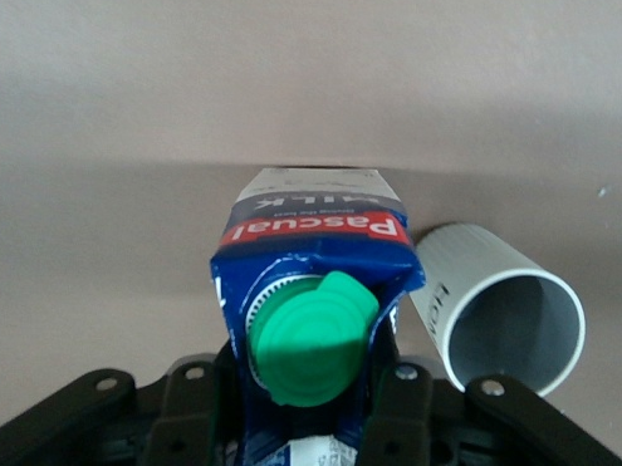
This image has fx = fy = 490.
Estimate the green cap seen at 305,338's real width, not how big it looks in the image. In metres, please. 0.035m
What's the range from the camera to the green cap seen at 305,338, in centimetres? 12.1cm
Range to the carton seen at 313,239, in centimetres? 13.2cm
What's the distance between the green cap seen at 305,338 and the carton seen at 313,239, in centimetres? 2.6cm
